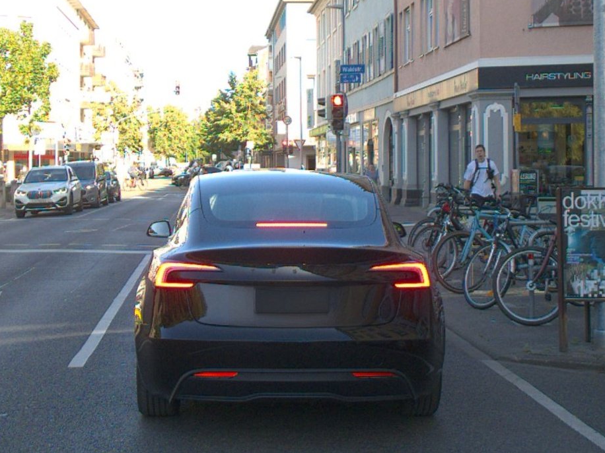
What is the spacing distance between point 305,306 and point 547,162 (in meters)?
26.7

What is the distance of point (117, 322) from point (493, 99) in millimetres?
18741

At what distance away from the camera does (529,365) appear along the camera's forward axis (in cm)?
826

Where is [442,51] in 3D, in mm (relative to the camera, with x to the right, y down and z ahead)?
(4197, -4996, 31860)

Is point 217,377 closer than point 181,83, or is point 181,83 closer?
point 217,377

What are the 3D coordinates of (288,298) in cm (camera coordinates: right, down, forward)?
(-7, 37, 575)

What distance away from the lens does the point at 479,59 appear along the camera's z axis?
2740 centimetres

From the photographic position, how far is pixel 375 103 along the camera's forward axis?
44934mm

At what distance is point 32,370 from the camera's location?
7820 millimetres

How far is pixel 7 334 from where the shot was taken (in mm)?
9547

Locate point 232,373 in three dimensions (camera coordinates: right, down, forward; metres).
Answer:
(-0.37, 0.75, 5.73)

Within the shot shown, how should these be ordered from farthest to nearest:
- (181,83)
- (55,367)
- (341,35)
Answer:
1. (181,83)
2. (341,35)
3. (55,367)

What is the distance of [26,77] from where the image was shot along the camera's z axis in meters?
43.6

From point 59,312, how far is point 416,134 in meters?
27.5

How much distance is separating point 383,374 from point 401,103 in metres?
33.3

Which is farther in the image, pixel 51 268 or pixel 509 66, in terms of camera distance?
pixel 509 66

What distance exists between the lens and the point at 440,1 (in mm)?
32113

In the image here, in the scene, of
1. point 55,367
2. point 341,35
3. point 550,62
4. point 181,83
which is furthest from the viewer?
point 181,83

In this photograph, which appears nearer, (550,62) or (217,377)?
(217,377)

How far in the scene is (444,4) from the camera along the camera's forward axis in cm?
3153

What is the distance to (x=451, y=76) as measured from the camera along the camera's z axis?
30.5m

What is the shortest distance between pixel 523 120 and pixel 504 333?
61.2 feet

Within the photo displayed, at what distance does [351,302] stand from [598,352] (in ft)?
11.8
